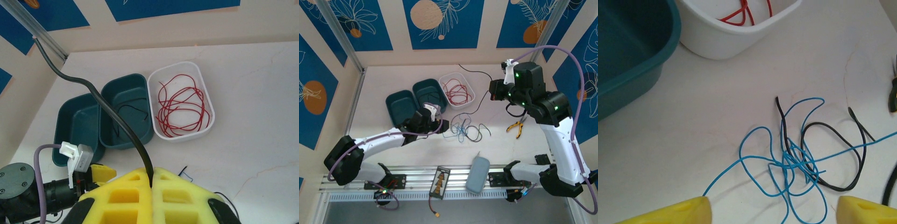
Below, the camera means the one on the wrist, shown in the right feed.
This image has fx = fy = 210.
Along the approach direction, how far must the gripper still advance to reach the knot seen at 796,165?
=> 127 mm
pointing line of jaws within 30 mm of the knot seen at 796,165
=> no
